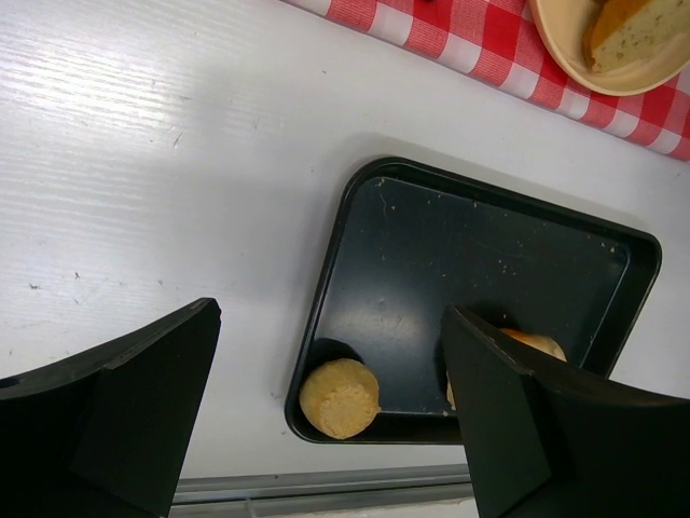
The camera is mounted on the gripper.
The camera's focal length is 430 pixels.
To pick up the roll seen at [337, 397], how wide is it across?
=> roughly 6.3cm
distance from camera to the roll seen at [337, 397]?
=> 32.6cm, roughly.
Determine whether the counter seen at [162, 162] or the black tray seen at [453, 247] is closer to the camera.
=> The counter is nearer the lens.
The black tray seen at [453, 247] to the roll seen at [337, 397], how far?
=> Somewhere around 15.5cm.
